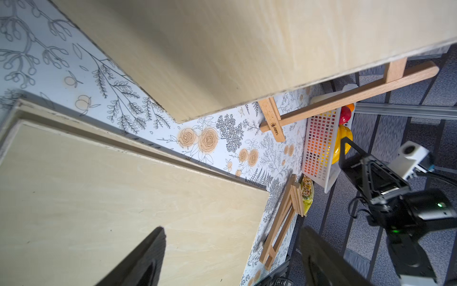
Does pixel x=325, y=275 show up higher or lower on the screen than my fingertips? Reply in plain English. In the photo, pixel x=325, y=275 appears lower than the fingertips.
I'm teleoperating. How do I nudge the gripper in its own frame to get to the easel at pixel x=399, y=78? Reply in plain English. Move the gripper 23.6 cm to the right, 6.2 cm up and 17.7 cm forward.
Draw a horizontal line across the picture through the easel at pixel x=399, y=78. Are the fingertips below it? Yes.
